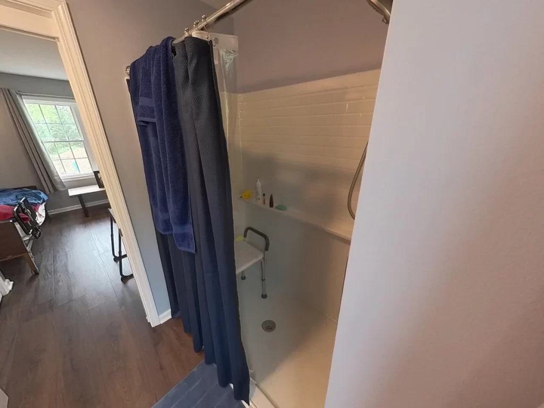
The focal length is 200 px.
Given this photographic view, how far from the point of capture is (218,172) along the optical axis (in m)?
0.74

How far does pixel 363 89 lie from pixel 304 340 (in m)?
1.71

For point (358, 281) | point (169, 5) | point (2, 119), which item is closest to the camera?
point (358, 281)

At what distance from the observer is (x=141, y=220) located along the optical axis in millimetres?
1375

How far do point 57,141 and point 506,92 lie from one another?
580cm

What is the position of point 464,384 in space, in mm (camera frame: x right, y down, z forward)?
(319, 301, 333)

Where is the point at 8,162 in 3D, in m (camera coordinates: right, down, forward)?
(-4.42, -0.69, 3.37)

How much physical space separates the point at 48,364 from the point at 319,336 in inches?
73.8

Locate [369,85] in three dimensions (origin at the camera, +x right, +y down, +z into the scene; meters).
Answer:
(0.52, -0.63, 1.07)

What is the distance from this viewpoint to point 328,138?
131 cm

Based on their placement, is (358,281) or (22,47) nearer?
(358,281)

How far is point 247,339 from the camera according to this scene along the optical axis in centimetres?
152

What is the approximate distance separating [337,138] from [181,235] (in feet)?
3.49

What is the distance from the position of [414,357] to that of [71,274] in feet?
10.3

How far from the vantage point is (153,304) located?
156cm

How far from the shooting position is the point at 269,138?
1651mm

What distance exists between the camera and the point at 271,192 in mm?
1779

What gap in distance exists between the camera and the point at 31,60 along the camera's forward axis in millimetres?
2576

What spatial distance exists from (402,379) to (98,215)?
16.5 feet

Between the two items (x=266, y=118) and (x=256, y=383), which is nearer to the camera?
(x=256, y=383)

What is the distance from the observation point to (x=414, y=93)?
0.29 meters

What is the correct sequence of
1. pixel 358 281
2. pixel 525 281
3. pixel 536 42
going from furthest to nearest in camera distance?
1. pixel 358 281
2. pixel 525 281
3. pixel 536 42
